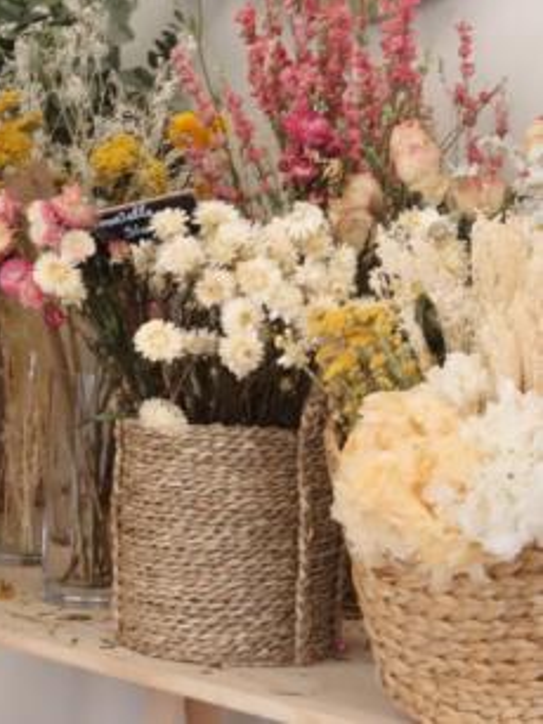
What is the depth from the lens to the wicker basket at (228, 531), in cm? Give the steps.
Edges: (310, 395), (310, 664)
Real size across the view ≈ 23.6 cm
Size in the image = 664 - 395 = 269 px
Focal length ≈ 2910 px
Depth = focal length * real size / size in the image = 2910 * 23.6 / 269 = 255.3 cm
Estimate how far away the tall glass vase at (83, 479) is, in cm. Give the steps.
Edges: (76, 322), (68, 606)
Real size across the view ≈ 27.4 cm
Size in the image = sqrt((76 - 68)^2 + (606 - 322)^2) = 284 px
Depth = focal length * real size / size in the image = 2910 * 27.4 / 284 = 280.8 cm
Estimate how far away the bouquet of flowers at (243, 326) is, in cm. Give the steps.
Edges: (130, 260), (357, 260)
Real size across the view ≈ 19.6 cm
Size in the image = 357 - 130 = 227 px
Depth = focal length * real size / size in the image = 2910 * 19.6 / 227 = 251.3 cm
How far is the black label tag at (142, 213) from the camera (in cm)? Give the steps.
Edges: (93, 230), (195, 209)
Real size across the view ≈ 9.3 cm
Size in the image = sqrt((195 - 93)^2 + (230 - 209)^2) = 104 px
Depth = focal length * real size / size in the image = 2910 * 9.3 / 104 = 260.2 cm
